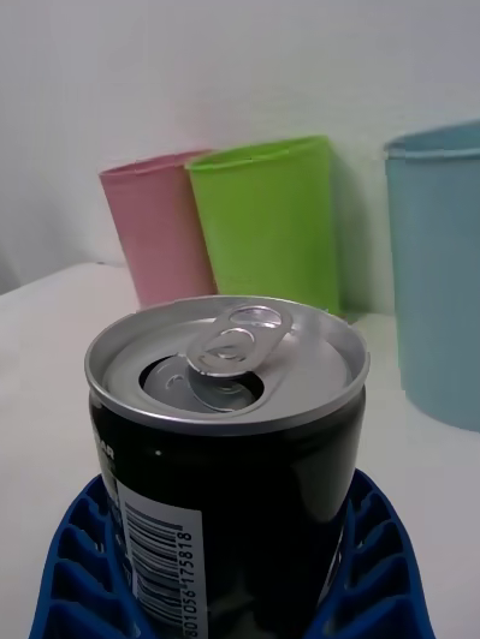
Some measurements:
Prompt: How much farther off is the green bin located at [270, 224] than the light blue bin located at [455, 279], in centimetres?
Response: Looks like 14.7 cm.

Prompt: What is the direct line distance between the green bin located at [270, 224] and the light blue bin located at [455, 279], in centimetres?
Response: Straight line: 20.2 cm.

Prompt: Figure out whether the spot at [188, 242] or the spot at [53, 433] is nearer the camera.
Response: Pretty sure it's the spot at [53, 433].

